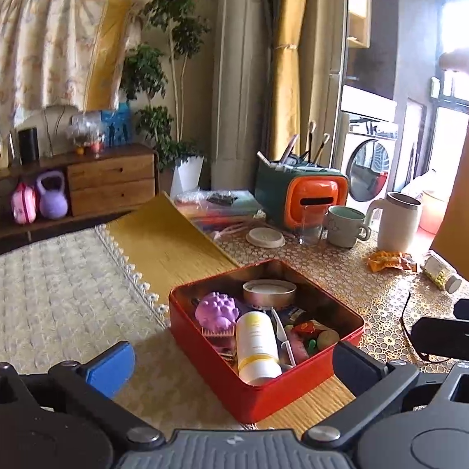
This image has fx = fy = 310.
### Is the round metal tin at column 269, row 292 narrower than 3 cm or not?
No.

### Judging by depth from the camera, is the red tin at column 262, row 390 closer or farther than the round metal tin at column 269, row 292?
Closer.

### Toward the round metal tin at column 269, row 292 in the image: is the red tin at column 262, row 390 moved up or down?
Up.

